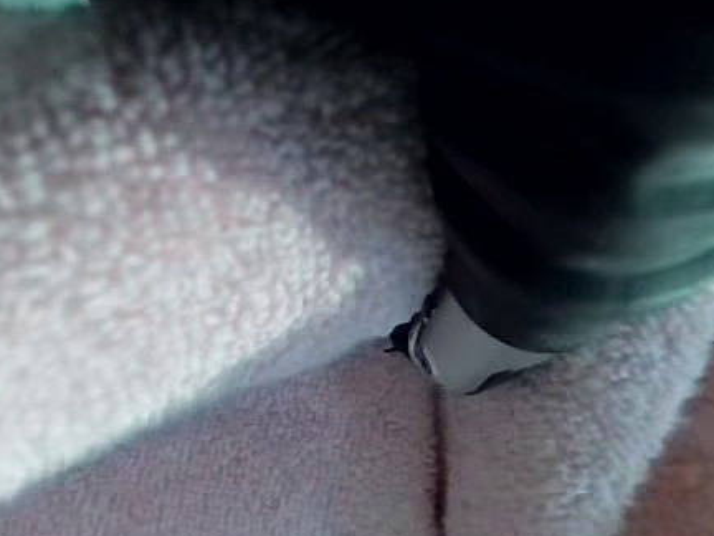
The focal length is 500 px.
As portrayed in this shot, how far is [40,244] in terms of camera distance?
0.207 feet

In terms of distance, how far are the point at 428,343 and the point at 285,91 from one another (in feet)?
0.162

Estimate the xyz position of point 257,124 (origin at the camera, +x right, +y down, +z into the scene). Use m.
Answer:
(-0.014, -0.020, 0.069)

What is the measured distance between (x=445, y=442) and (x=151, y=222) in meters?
0.069

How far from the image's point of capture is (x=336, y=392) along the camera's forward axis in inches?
3.99

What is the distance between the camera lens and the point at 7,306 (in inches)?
2.50

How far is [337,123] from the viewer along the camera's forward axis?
73 mm

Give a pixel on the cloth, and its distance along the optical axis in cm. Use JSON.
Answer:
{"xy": [126, 356], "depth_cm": 7.4}

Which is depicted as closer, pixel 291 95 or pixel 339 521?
pixel 291 95

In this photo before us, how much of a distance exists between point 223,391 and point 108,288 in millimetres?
28

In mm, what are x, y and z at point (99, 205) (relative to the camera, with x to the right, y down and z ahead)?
(-33, -8, 65)

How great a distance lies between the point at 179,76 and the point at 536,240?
52 mm

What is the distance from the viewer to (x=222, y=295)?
0.250ft

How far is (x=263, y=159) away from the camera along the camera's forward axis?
71mm

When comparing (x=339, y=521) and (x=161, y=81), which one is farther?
(x=339, y=521)

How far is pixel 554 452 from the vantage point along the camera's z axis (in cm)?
8.2

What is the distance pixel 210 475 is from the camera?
96 millimetres
